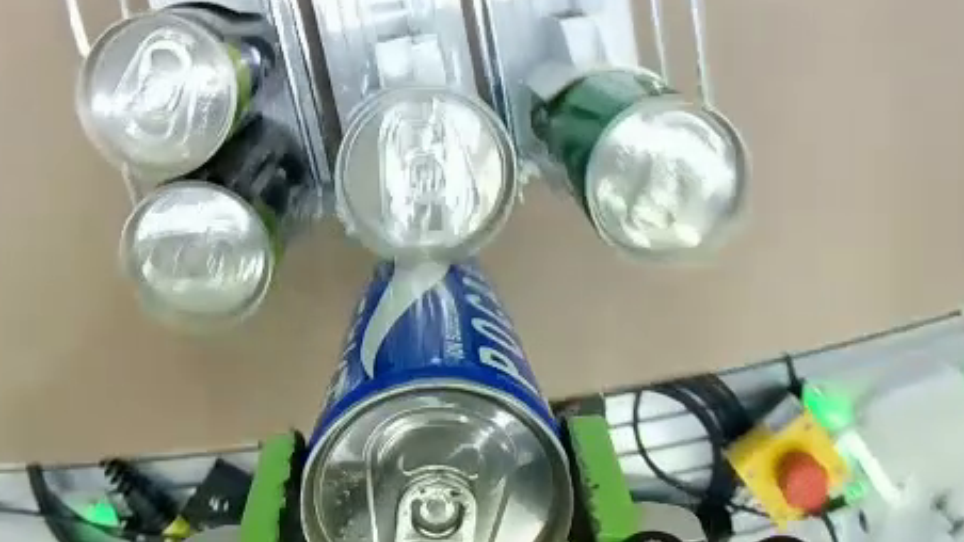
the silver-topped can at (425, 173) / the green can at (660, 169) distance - 2.8 in
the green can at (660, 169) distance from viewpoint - 8.5 in
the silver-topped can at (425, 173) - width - 2.0 in
